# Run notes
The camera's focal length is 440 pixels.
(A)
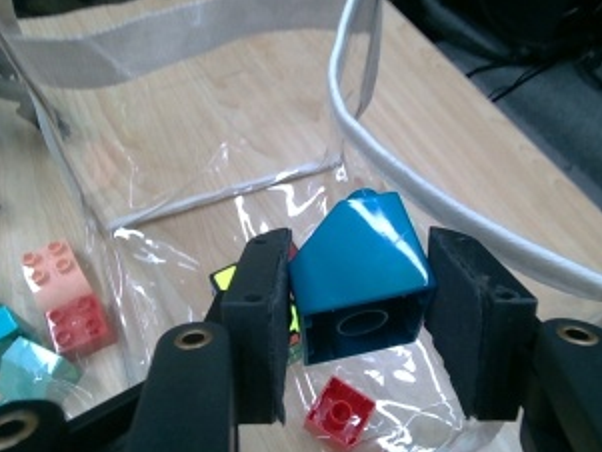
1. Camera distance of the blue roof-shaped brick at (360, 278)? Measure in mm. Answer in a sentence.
The camera is 85 mm from the blue roof-shaped brick at (360, 278).
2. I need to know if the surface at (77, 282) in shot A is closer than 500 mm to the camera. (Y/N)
Y
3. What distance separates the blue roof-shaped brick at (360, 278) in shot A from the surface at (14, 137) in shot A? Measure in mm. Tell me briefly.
~402 mm
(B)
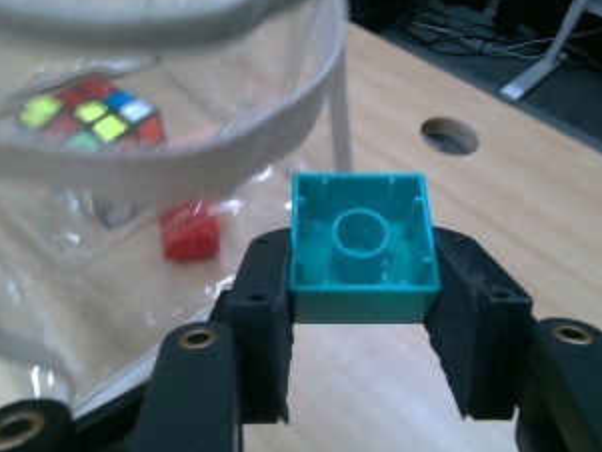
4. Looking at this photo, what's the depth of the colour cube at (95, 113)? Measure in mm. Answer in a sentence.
I'd estimate 251 mm.
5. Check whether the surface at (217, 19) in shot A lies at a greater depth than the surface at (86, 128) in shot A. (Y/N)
N
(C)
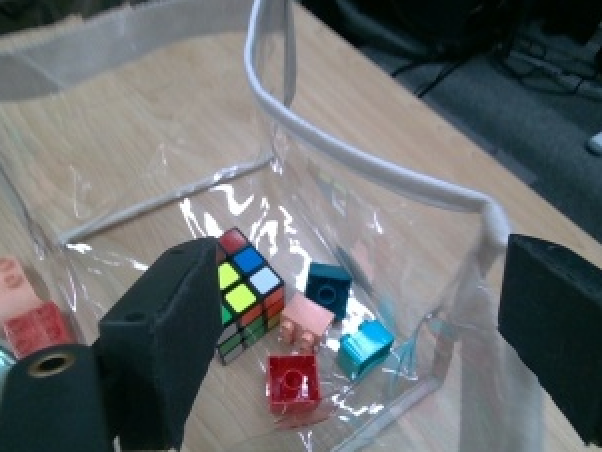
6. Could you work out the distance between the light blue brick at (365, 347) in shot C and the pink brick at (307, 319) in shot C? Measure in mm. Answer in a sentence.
My estimate is 42 mm.
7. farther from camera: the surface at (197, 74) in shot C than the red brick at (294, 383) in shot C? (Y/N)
Y
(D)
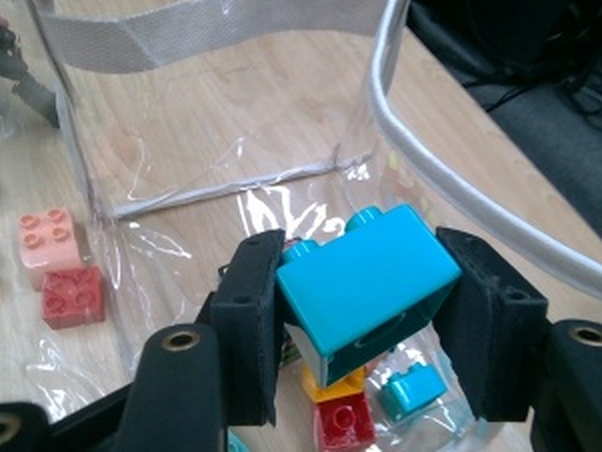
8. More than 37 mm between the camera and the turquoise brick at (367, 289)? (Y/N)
Y
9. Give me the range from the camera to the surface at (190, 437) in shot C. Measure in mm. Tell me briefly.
About 271 mm.
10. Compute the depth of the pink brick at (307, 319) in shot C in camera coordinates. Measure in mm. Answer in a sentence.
I'd say 289 mm.
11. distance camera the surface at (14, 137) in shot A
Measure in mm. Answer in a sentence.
Its depth is about 384 mm.
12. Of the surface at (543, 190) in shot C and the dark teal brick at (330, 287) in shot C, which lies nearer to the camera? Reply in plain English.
The dark teal brick at (330, 287) in shot C, I think.
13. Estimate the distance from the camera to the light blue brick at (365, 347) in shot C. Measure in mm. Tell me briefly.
About 280 mm from the camera.
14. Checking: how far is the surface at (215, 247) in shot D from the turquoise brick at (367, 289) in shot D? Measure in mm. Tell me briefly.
About 260 mm.
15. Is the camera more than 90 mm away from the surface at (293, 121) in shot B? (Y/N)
Y
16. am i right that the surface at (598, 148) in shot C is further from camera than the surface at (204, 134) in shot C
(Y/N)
Y
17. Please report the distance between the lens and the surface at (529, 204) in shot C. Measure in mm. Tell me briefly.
Somewhere near 409 mm.
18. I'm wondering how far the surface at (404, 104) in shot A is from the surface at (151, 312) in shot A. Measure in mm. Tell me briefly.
Looks like 306 mm.
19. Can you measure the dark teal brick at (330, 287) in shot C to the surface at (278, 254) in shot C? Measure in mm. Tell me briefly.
Best guess: 62 mm.
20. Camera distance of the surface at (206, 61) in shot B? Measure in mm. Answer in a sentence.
Its depth is about 398 mm.
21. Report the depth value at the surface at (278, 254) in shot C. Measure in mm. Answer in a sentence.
The camera is 354 mm from the surface at (278, 254) in shot C.
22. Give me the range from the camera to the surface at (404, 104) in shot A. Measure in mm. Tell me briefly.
Roughly 436 mm from the viewpoint.
